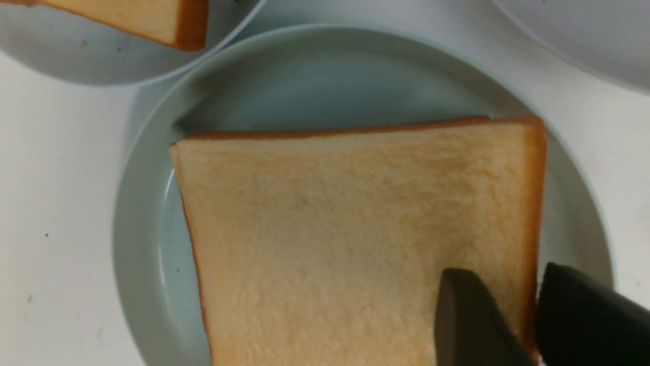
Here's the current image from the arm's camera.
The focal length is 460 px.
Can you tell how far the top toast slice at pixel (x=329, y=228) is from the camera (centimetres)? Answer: 13.3
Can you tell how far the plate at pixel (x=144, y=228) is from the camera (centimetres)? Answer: 20.5
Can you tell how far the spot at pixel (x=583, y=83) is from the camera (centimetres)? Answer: 15.1
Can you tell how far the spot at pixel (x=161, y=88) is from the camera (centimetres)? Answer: 19.9
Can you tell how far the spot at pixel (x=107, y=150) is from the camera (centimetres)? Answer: 21.5
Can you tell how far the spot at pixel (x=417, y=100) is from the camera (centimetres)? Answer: 16.0
